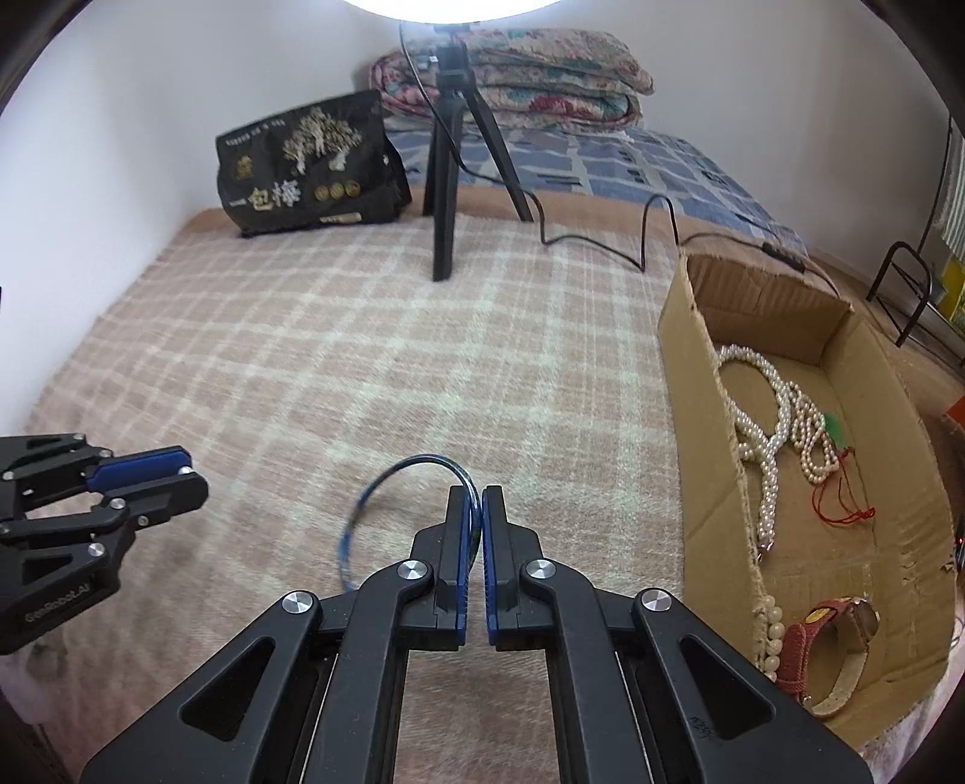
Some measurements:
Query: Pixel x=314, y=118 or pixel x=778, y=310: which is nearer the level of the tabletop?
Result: Pixel x=778, y=310.
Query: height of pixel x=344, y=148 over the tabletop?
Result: 8.6 centimeters.
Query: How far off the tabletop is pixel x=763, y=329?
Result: 2.3 centimeters.
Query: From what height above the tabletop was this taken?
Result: 15.4 centimeters.
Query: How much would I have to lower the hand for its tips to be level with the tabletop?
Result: 3.0 centimeters.
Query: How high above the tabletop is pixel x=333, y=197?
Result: 3.5 centimeters.
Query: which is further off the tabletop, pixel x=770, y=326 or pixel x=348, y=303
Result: Pixel x=770, y=326.
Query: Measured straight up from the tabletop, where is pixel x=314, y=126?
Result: 11.8 centimeters.
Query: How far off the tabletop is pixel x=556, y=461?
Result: 0.0 centimeters.
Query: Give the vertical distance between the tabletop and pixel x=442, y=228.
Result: 2.8 centimeters.
